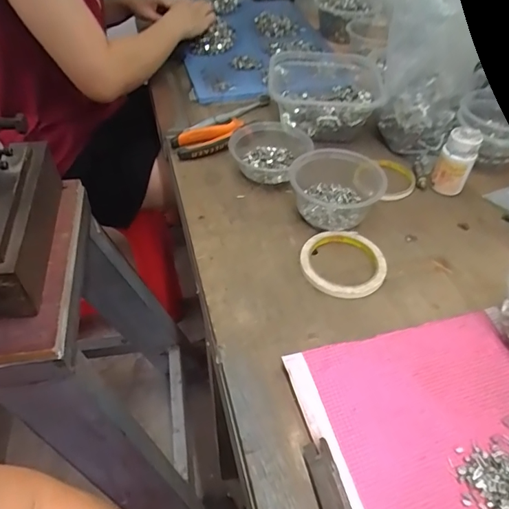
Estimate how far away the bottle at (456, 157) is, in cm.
59.6
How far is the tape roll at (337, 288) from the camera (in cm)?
51.5
